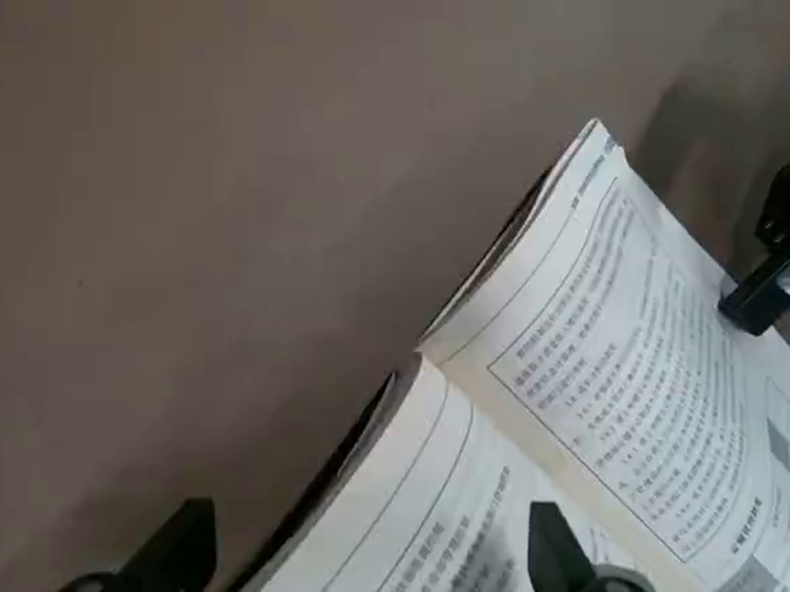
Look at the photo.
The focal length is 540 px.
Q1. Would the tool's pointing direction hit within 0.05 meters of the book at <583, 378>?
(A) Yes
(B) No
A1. B

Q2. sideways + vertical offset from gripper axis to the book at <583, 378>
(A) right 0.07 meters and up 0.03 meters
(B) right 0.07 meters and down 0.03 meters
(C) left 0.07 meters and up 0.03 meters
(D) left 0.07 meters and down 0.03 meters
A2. A

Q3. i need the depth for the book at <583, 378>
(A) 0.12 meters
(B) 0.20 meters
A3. B

